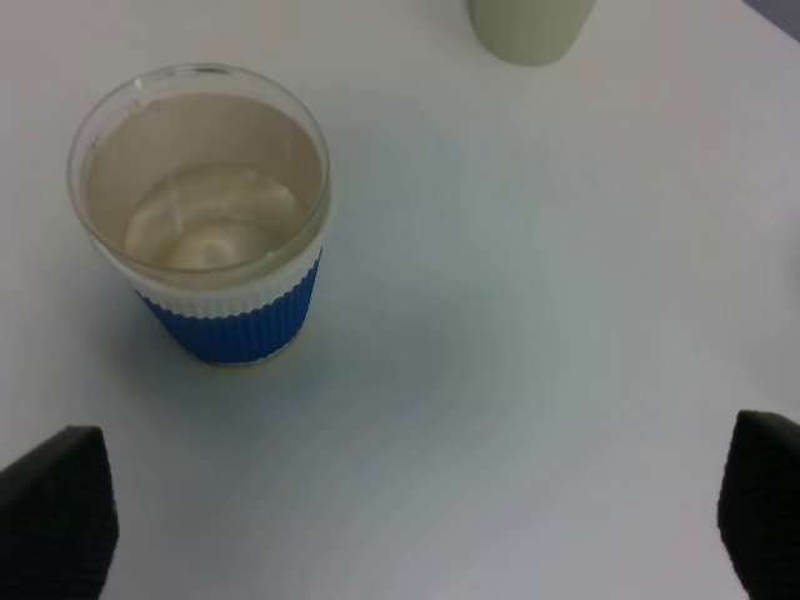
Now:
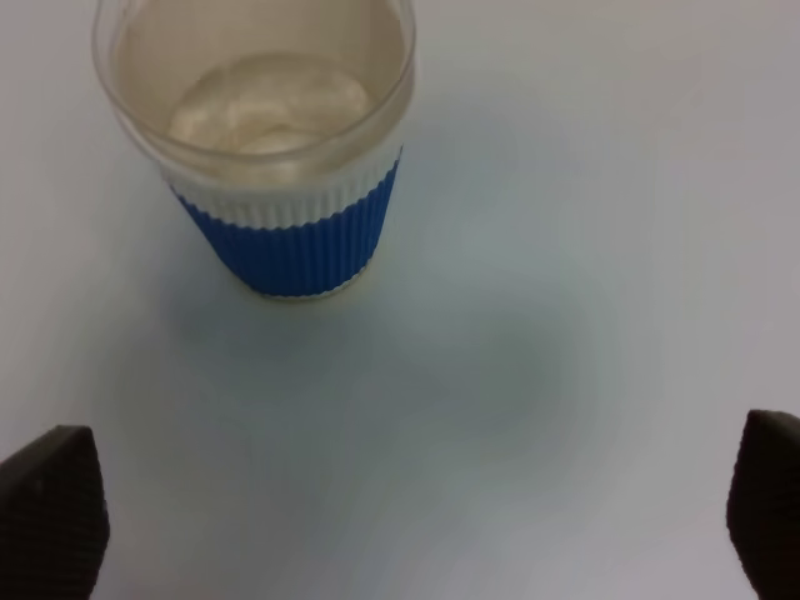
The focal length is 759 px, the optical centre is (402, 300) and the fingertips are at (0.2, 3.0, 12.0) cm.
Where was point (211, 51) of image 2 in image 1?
[160, 166]
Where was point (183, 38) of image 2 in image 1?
[140, 156]
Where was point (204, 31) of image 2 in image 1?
[159, 150]
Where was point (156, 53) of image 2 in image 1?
[118, 171]
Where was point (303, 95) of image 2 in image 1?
[240, 195]
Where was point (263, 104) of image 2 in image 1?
[206, 202]
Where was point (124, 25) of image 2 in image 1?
[92, 155]
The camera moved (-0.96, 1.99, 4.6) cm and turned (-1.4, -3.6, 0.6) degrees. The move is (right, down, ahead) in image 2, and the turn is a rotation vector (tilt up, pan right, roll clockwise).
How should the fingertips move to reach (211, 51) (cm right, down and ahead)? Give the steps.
In image 1: (160, 166)
Lens distortion: small
Without the rotation = (160, 166) rotated by (1.4, 3.6, -0.6) degrees = (209, 152)
Parallax in y = 152 - 51 = 101 px
Pixels from centre = 152 - 300 = -148 px
Depth = (focal length * move down - pixels from centre * move ahead) / parallax = (759 * 1.99 - (-148) * 4.6) / 101 = (1510.41 - (-680.8)) / 101 = 2191.21 / 101 = 21.7 cm
Right of the camera = (x - centre x) * depth / focal length = (211 - 402) * 21.7 / 759 = -5.5 cm
Down from the camera = (y - centre y) * depth / focal length = (51 - 300) * 21.7 / 759 = -7.1 cm
Offset = (right, down, depth) - fingertips = (-5.5, -7.1, 21.7) - (0.2, 3.0, 12.0) = (-5.7, -10.1, 9.7) cm
Between the fingers? no
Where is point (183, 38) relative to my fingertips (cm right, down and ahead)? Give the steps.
In image 1: (140, 156)
Lens distortion: small
Without the rotation = (140, 156) rotated by (1.4, 3.6, -0.6) degrees = (190, 142)
Parallax in y = 142 - 38 = 104 px
Pixels from centre = 142 - 300 = -158 px
Depth = (focal length * move down - pixels from centre * move ahead) / parallax = (759 * 1.99 - (-158) * 4.6) / 104 = (1510.41 - (-726.8)) / 104 = 2237.21 / 104 = 21.5 cm
Right of the camera: about -6.1 cm
Down from the camera: about -7.3 cm
Offset = (right, down, depth) - fingertips = (-6.1, -7.3, 21.5) - (0.2, 3.0, 12.0) = (-6.3, -10.3, 9.5) cm
Between the fingers? no
